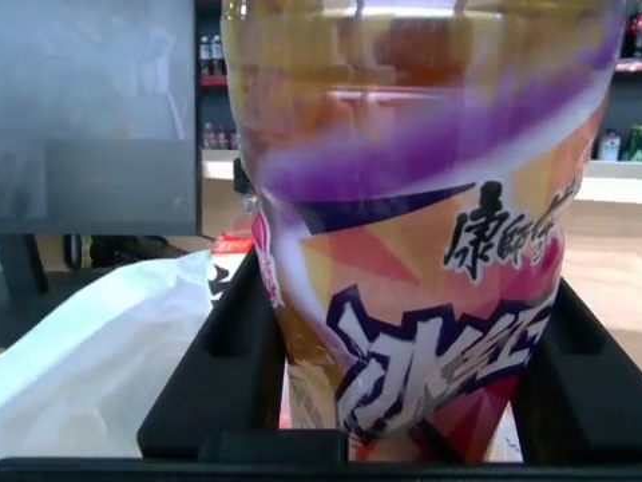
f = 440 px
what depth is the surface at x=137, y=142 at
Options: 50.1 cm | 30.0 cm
50.1 cm
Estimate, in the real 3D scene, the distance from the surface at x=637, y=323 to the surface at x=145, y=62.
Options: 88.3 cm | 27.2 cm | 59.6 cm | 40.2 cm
59.6 cm
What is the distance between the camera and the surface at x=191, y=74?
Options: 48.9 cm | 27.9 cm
48.9 cm
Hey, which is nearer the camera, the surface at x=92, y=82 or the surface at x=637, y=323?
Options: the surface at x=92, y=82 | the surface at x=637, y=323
the surface at x=637, y=323
